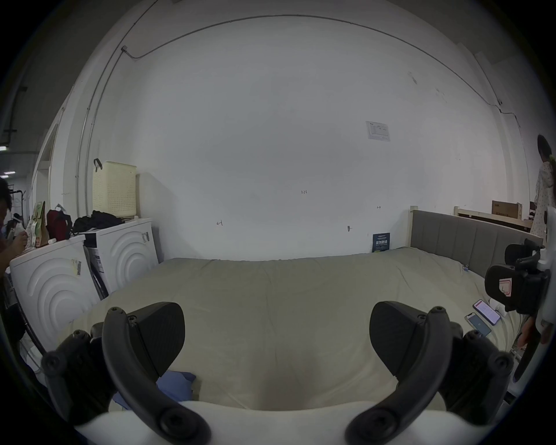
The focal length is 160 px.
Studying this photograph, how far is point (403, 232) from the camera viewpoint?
1196 mm

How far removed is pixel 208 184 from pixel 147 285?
0.831 meters

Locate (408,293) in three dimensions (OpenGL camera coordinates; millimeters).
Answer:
(585, -314, -547)

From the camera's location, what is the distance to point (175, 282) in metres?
0.773

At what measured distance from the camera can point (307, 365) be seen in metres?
0.326

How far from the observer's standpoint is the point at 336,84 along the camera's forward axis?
3.370 ft

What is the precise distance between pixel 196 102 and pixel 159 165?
0.643m

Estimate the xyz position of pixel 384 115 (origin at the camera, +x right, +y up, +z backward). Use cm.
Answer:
(93.7, 95.6, -105.2)

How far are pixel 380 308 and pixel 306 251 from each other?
3.884 feet

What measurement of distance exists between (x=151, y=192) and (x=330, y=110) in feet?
5.545

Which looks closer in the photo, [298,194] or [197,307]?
[197,307]

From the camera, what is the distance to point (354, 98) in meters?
1.044

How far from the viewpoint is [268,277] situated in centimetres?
86.7

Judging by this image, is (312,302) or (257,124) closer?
(312,302)

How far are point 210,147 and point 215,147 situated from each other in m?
0.036

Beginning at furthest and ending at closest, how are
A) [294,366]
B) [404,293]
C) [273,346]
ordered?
[404,293] > [273,346] > [294,366]

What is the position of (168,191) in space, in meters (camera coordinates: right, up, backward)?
(-0.928, 0.274, -1.189)

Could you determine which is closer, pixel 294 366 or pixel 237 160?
pixel 294 366

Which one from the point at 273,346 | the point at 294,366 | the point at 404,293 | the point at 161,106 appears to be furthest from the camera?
the point at 161,106

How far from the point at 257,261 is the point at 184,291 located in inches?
21.59

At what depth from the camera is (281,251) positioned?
1.236 meters

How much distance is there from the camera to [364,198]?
3.833 ft

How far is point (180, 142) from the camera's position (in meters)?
1.130
